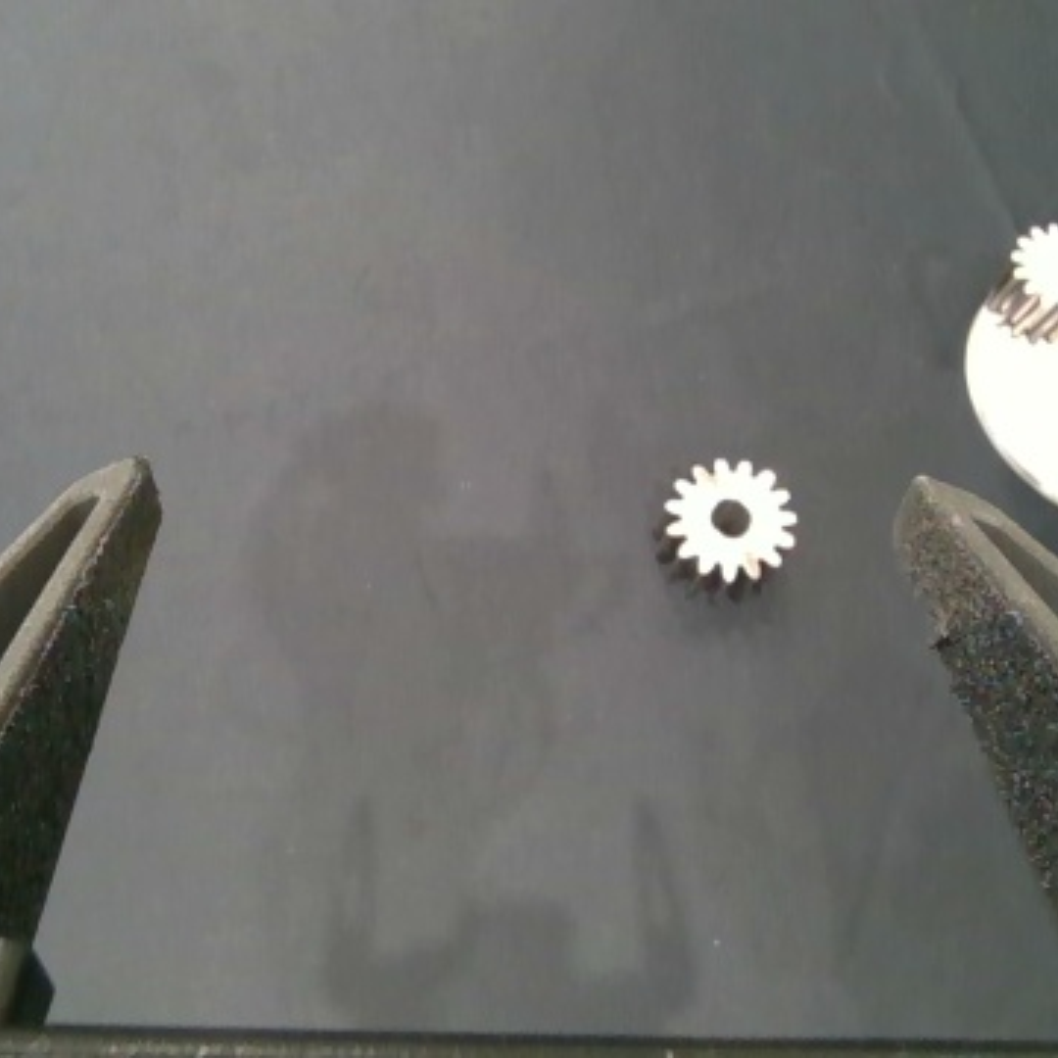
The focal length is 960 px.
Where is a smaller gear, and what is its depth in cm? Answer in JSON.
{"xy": [727, 539], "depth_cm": 37.1}
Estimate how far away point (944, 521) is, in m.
0.113
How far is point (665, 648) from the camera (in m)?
0.384
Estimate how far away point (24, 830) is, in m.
0.084
